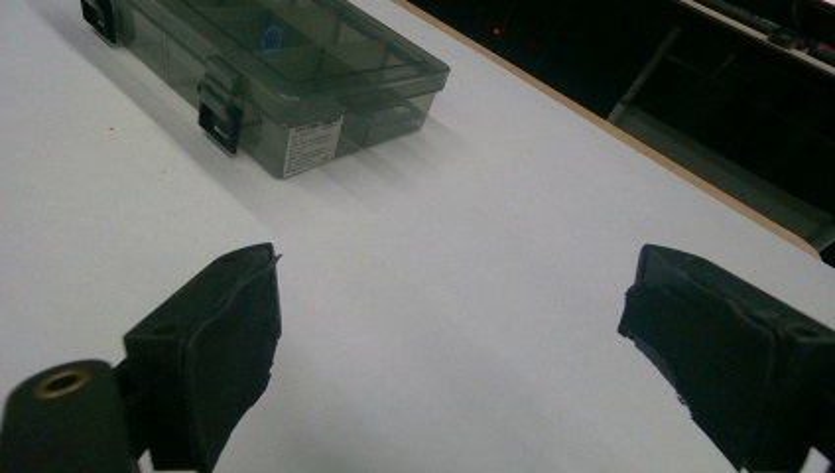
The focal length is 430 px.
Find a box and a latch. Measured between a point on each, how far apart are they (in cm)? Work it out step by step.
Box: at (306, 83), depth ≈ 19.9 cm
Latch: at (221, 87), depth ≈ 19.6 cm
Gap in the image plane ≈ 3.9 cm
Depth gap = 19.9 - 19.6 = 0.3 cm
Straight-line distance = sqrt(gap in the image plane^2 + depth gap^2) = sqrt(3.9^2 + 0.3^2) = 3.9 cm
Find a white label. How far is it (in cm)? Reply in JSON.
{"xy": [314, 136], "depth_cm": 21.2}
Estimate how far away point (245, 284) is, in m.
0.074
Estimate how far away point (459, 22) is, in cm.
158.7
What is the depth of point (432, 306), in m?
0.190
